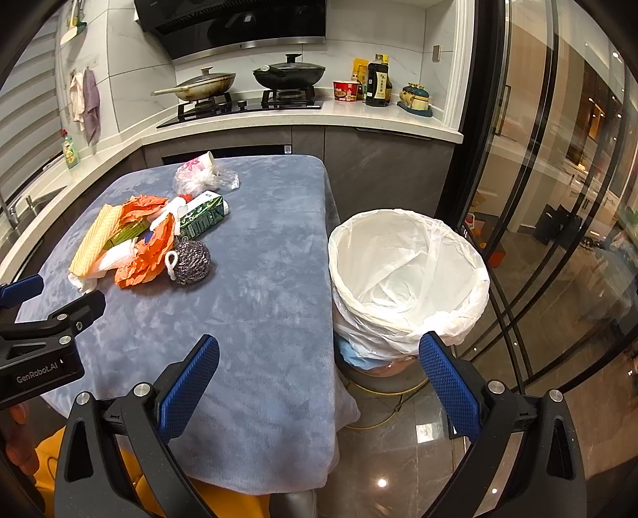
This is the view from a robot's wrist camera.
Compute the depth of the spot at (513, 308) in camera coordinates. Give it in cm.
55.9
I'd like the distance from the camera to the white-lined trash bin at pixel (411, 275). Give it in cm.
50.3
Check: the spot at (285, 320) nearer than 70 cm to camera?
Yes.
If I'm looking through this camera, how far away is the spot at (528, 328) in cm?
48.1
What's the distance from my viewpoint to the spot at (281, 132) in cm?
79.9
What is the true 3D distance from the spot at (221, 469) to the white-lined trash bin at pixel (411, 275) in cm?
47.9
